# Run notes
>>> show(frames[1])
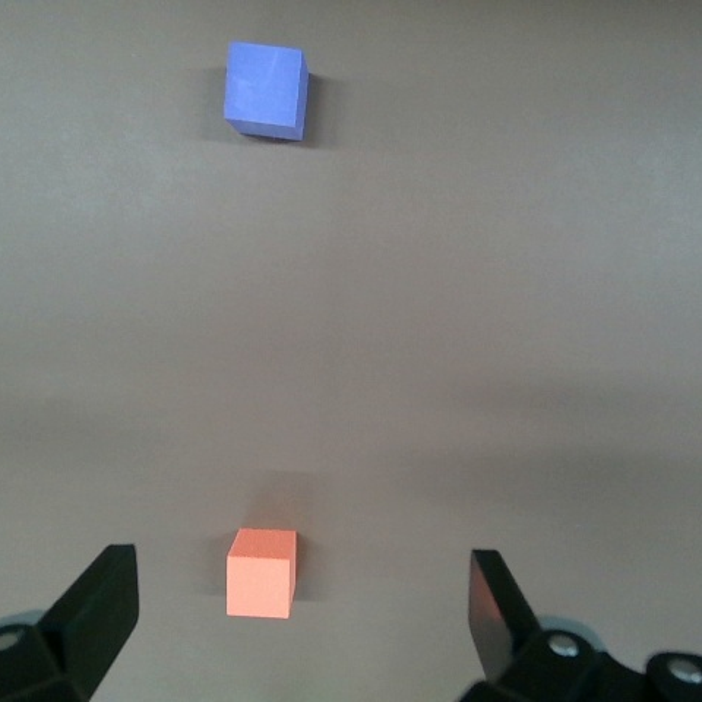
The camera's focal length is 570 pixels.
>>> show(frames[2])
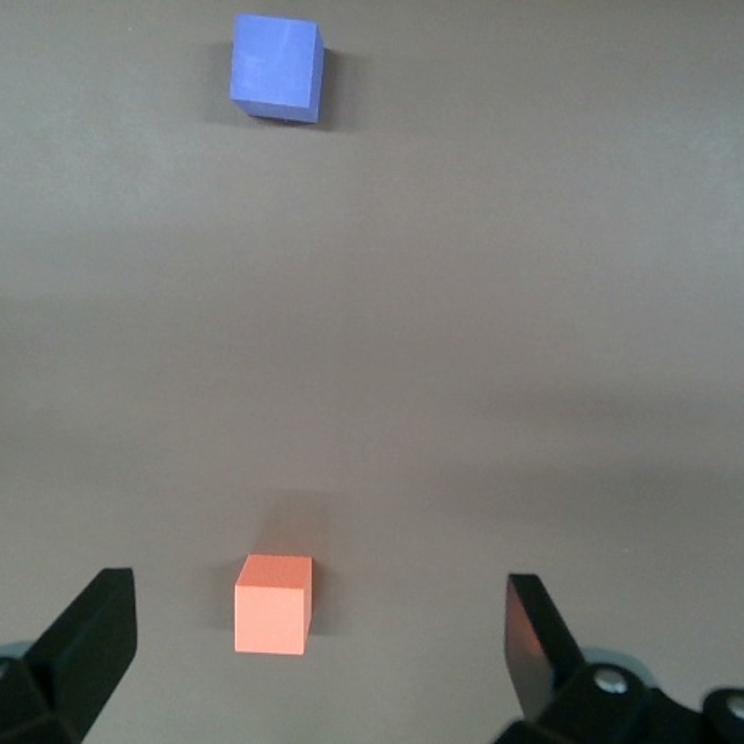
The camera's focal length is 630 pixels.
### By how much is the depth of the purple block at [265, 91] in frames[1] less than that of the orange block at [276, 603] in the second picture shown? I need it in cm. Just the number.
8.0

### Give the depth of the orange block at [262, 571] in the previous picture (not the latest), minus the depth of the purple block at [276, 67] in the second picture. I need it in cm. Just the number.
7.7

